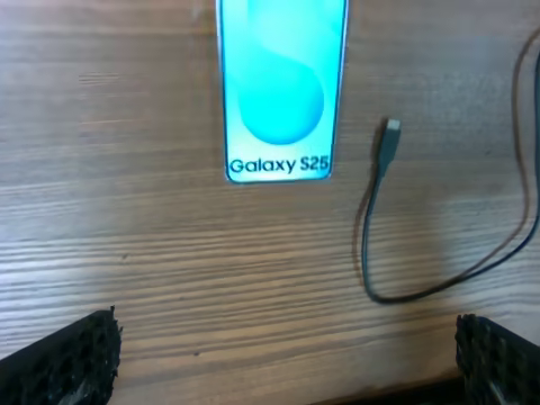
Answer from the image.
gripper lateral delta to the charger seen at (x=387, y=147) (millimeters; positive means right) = 64
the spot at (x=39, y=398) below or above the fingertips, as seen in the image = below
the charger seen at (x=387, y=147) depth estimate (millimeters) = 252
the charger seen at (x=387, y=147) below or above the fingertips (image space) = above
